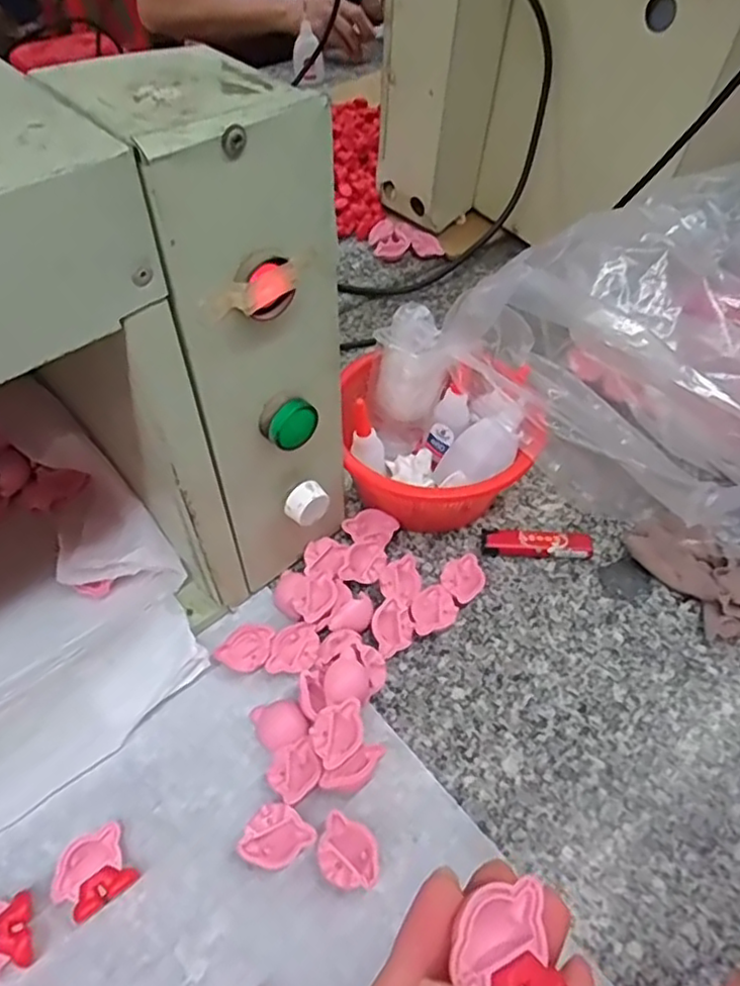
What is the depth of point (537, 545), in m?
0.456
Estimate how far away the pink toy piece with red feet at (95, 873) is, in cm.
32.6
